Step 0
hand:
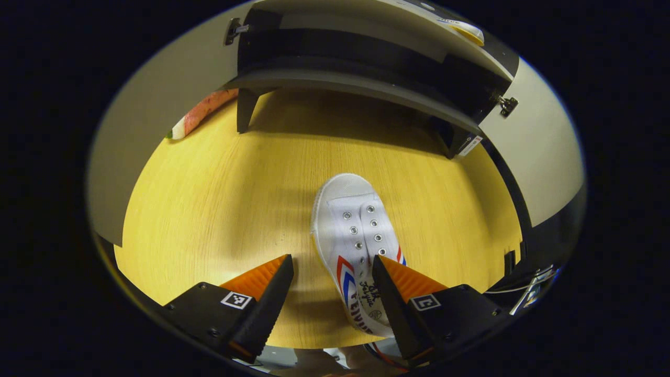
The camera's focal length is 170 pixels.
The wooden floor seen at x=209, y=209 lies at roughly 18.1 centimetres from the camera.
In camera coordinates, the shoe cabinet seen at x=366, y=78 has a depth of 21.3 centimetres.
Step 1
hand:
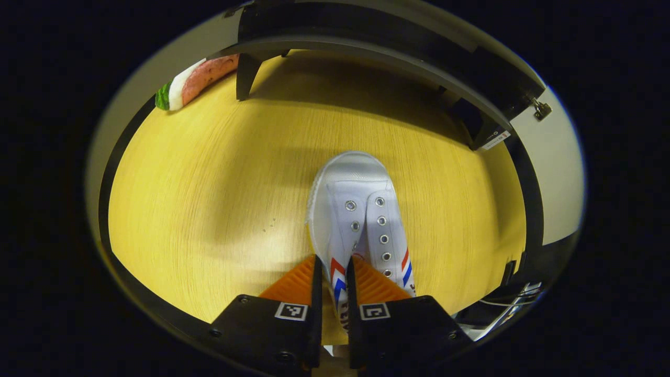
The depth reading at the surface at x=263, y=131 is 19.3 centimetres.
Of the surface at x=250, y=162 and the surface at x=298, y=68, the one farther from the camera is the surface at x=298, y=68.
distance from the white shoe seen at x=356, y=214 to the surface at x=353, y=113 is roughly 17.9 centimetres
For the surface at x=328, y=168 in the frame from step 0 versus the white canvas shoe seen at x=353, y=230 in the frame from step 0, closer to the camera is the white canvas shoe seen at x=353, y=230 in the frame from step 0.
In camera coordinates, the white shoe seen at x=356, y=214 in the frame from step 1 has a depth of 14.2 centimetres.
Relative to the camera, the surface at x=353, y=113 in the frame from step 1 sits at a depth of 22.9 centimetres.
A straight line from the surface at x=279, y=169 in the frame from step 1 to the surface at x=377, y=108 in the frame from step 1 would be 19.8 centimetres long.
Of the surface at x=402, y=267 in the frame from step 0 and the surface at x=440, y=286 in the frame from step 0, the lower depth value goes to the surface at x=440, y=286 in the frame from step 0.
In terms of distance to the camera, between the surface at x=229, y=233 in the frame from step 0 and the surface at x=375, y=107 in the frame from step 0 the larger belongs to the surface at x=375, y=107 in the frame from step 0.
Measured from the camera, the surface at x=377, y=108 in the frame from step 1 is 24.4 centimetres away.
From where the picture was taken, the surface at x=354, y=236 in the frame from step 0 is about 16.8 centimetres away.
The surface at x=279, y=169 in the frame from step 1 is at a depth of 18.0 centimetres.
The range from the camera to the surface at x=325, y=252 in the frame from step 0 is 15.6 centimetres.
